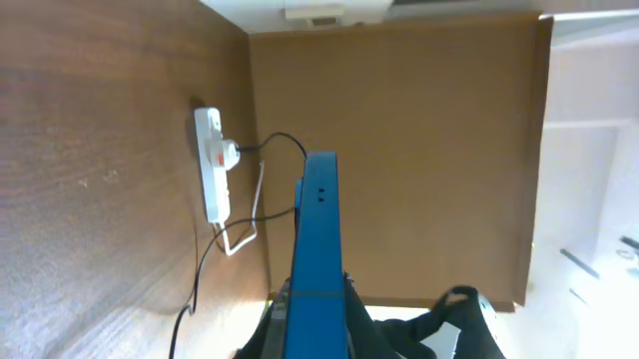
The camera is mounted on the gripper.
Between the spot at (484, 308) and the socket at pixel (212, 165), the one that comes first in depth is the spot at (484, 308).
